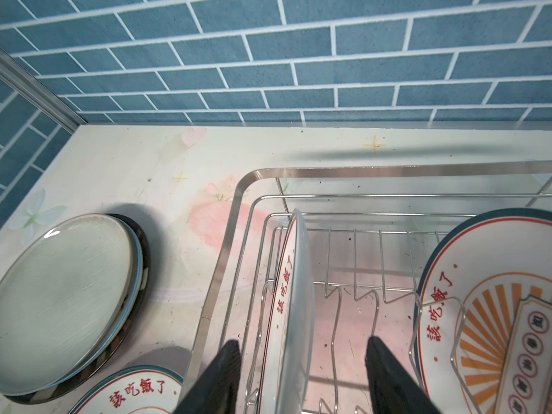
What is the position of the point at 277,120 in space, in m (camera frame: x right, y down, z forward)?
(0.007, -0.155, 0.458)

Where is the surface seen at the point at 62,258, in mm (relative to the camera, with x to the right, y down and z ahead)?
(-301, 70, 363)

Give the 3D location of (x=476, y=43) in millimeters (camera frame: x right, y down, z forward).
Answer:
(246, -187, 267)

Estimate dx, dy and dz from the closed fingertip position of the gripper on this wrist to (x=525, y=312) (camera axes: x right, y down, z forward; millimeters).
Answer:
(149, 8, 37)

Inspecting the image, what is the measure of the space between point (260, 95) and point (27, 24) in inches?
15.24

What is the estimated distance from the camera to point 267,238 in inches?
12.89

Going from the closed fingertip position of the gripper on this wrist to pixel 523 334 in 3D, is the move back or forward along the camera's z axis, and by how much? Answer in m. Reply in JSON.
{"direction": "forward", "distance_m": 0.035}

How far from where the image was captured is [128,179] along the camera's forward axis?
46.2 centimetres

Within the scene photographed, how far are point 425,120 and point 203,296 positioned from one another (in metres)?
0.425

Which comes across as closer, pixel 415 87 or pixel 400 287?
pixel 400 287

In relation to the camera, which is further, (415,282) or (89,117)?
(89,117)

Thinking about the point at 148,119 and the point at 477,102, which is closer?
the point at 477,102

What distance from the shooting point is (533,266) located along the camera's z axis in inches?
5.04

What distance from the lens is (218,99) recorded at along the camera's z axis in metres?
0.457

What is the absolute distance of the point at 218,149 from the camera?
438 mm

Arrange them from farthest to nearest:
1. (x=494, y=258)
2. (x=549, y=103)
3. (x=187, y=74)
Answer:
(x=187, y=74) > (x=549, y=103) > (x=494, y=258)

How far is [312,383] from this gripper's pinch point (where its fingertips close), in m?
0.185

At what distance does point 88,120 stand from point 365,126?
2.138 ft

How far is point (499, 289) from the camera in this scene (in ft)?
0.485

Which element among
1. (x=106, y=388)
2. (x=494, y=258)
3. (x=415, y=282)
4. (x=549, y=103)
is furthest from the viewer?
(x=549, y=103)

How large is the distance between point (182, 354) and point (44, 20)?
0.523 m

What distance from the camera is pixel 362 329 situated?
242mm

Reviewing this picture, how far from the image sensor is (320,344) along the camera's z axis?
246mm

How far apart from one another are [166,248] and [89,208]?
7.66 inches

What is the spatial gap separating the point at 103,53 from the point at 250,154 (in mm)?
300

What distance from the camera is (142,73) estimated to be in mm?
457

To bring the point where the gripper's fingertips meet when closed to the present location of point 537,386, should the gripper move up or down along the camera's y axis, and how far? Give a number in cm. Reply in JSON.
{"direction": "down", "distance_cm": 4.3}
